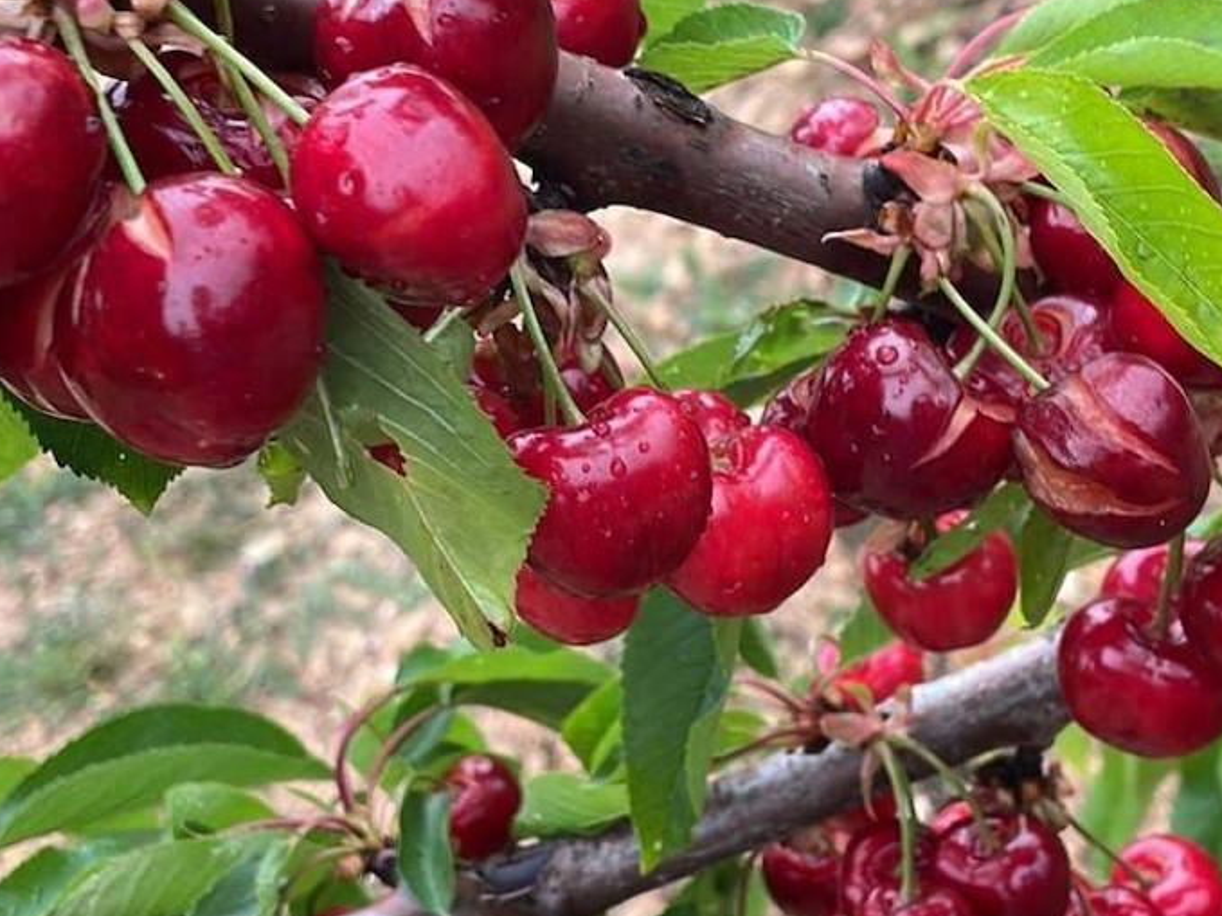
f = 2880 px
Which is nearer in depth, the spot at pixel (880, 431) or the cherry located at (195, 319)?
Pretty sure it's the cherry located at (195, 319).
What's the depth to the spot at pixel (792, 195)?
I'd estimate 334 millimetres.
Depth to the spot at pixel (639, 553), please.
It's 296 millimetres away.
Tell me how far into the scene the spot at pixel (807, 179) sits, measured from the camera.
Looks like 335 millimetres.
